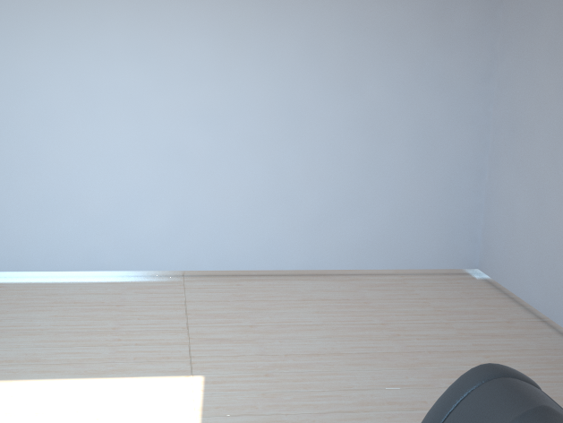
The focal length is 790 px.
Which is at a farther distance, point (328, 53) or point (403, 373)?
point (328, 53)

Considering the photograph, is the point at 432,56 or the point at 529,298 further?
the point at 432,56

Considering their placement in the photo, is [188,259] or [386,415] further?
[188,259]

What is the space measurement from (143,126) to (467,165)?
8.02 ft

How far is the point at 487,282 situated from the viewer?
6.02 m

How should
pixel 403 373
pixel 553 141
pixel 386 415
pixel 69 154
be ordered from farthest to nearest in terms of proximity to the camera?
pixel 69 154 > pixel 553 141 > pixel 403 373 > pixel 386 415

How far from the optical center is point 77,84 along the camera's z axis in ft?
18.2

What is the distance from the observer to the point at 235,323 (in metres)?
4.92

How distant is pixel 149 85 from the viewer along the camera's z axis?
5.62 meters

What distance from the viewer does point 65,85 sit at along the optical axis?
554 centimetres

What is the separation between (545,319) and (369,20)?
2.41m

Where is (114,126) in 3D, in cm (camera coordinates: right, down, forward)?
(-119, -60, 564)

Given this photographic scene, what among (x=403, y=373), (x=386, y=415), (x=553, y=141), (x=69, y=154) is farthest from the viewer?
(x=69, y=154)

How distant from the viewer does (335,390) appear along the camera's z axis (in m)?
3.97

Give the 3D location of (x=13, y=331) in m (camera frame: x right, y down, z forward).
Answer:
(-1.58, 0.71, 4.64)

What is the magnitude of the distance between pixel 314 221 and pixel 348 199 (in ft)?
1.01

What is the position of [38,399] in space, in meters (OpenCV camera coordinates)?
(-1.16, 0.90, 3.74)

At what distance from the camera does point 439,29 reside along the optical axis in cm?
585

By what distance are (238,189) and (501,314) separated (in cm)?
206

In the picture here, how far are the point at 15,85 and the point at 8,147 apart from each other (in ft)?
1.42

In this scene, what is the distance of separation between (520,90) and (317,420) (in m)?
3.04

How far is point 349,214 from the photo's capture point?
237 inches

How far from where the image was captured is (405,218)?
6.09m
